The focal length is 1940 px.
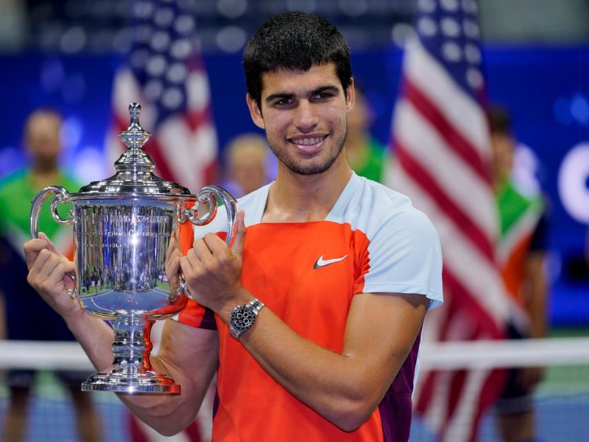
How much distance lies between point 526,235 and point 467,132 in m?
2.50

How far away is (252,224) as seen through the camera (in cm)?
474

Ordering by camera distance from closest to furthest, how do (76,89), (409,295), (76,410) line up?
(409,295) < (76,410) < (76,89)

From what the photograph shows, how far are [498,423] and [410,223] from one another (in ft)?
22.5

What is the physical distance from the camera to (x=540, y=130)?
23.6 metres

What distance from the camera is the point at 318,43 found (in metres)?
4.41

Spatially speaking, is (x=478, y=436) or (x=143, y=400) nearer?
(x=143, y=400)

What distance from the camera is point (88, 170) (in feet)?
76.5

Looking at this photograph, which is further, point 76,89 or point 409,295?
point 76,89

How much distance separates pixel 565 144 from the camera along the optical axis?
23.5 m

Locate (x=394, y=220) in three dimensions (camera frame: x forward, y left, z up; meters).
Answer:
(4.48, -0.23, 0.00)

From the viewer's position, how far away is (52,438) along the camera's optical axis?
12.2 metres

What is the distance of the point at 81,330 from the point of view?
15.9ft

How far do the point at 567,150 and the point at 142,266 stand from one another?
1940 cm

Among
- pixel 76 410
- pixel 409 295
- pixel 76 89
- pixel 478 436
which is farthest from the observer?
pixel 76 89

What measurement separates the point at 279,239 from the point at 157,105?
598cm

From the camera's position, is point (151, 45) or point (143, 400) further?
point (151, 45)

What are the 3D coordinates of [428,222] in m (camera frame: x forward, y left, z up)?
(4.54, -0.31, 0.00)

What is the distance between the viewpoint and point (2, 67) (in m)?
22.8

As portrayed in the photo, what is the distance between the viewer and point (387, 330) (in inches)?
167

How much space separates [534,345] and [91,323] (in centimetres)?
494

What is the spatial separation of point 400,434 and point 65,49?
22.4m

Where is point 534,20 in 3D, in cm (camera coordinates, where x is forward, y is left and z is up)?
(2773, -343, 287)
